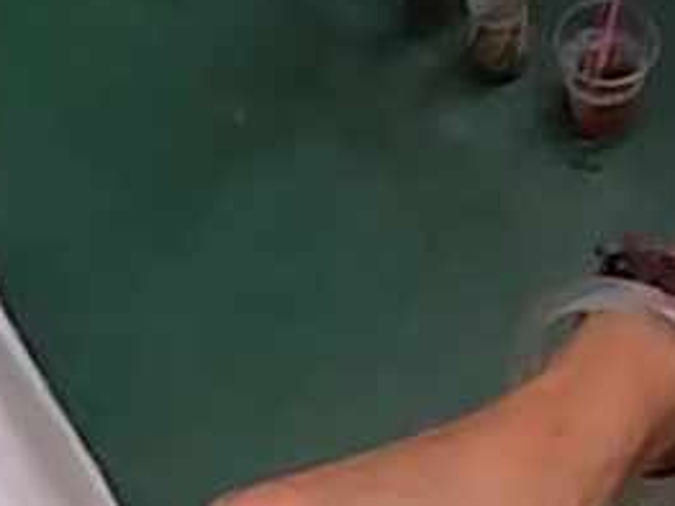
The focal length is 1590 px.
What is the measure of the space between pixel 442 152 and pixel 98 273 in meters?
0.33

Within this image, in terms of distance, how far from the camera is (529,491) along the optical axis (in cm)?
33.9

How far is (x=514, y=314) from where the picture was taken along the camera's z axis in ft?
4.68

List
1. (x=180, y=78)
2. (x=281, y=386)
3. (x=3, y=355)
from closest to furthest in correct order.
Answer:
(x=3, y=355), (x=281, y=386), (x=180, y=78)

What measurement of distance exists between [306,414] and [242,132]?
279 millimetres

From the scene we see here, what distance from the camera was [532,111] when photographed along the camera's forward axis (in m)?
1.47

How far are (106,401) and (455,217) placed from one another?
35.3cm

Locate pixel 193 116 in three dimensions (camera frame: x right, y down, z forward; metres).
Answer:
(-0.146, -0.138, 1.626)

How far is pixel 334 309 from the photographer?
142.6cm

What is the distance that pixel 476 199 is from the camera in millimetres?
1460

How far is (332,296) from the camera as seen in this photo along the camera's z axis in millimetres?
1431

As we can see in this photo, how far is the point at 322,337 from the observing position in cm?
141.4

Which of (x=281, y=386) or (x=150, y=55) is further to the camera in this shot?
(x=150, y=55)

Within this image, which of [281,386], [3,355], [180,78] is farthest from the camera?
[180,78]

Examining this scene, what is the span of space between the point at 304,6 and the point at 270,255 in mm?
288

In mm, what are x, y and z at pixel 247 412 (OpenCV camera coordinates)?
(-76, 136, 1383)

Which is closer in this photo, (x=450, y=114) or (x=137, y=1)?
(x=450, y=114)

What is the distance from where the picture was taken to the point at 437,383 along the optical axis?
4.592ft

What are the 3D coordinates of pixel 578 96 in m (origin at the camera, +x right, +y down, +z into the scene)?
(0.221, -0.143, 1.443)

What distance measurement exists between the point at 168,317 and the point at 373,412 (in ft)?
0.65

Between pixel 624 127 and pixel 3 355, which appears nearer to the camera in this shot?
pixel 3 355

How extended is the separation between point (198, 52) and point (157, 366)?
0.38 metres

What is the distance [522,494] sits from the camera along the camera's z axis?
0.34 m
